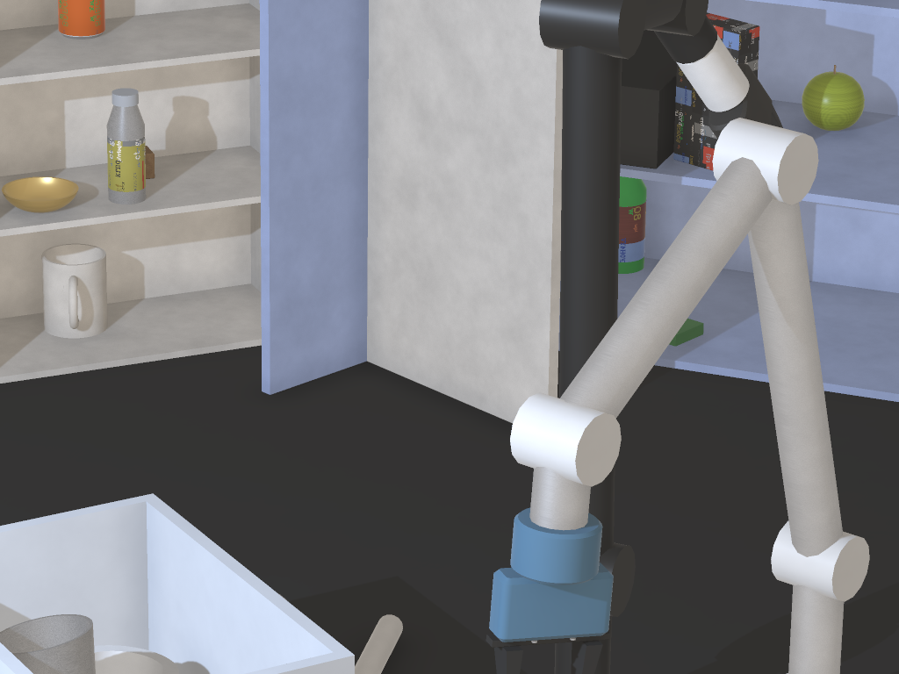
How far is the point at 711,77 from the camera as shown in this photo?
3.615m

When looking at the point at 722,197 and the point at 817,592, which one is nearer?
the point at 722,197

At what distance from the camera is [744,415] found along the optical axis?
4166 millimetres

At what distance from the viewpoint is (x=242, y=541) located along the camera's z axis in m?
3.830

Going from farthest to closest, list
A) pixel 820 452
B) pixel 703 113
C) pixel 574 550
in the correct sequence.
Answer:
pixel 703 113
pixel 820 452
pixel 574 550

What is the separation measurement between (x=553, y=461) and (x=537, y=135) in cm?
102.5

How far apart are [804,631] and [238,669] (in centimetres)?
53.2

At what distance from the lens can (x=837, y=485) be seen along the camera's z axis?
3.986m

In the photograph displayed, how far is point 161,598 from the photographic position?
11.107 feet

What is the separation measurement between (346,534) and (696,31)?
667 mm

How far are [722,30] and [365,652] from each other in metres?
0.977

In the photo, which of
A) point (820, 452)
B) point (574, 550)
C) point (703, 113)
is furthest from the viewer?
point (703, 113)

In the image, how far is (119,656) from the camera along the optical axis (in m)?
3.333

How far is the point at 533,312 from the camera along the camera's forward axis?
405.8 centimetres

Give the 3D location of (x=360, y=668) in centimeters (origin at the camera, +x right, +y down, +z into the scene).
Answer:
(-8.4, 31.1, 350.5)

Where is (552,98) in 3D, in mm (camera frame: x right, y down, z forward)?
(109, -252, 3953)

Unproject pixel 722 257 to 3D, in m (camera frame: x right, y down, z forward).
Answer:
(0.228, -0.066, 3.113)

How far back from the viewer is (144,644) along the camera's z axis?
11.246ft

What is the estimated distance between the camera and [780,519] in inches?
153.63

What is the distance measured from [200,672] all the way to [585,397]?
1.706 feet

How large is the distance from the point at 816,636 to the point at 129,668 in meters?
0.627

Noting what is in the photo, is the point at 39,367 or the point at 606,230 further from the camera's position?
the point at 39,367
